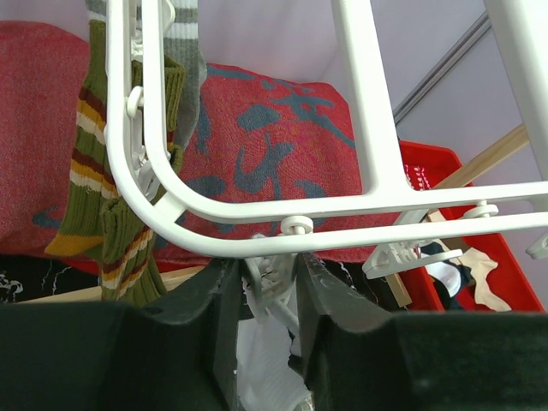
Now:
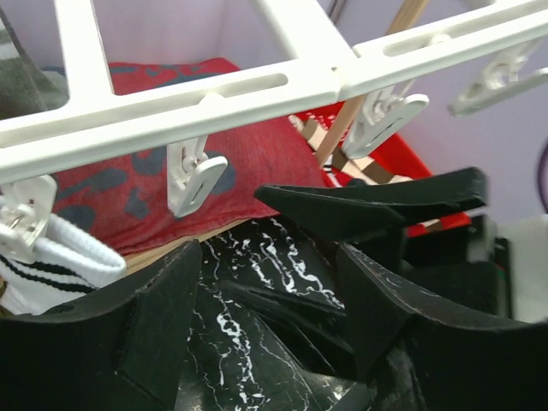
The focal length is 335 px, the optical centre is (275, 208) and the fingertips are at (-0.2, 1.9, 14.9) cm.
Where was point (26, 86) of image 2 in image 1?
[191, 70]
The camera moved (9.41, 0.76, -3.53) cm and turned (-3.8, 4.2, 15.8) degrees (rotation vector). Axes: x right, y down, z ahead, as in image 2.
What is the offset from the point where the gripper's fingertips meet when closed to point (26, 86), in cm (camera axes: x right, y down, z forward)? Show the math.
In image 1: (191, 70)
Lens distortion: small
Without the rotation = (191, 70) rotated by (3.8, -4.2, -15.8) degrees = (122, 73)
Shift in x = 122 − 26 = 96 px
Pixels from centre = 122 − 275 = -153 px
Depth = (focal length × move right − pixels from centre × move ahead) ÷ shift = (335 × 9.41 − (-153) × (-3.53)) ÷ 96 = (3152.35 − 540.09) ÷ 96 = 2612.26 ÷ 96 = 27.2 cm
Right of the camera ≈ -20.5 cm
Down from the camera ≈ -10.1 cm
From the fingertips = (right, down, depth) − fingertips = (-20.5, -10.1, 27.2) − (-0.2, 1.9, 14.9) = (-20.3, -12.0, 12.3) cm
If I closed now, would that point be between the fingertips? no
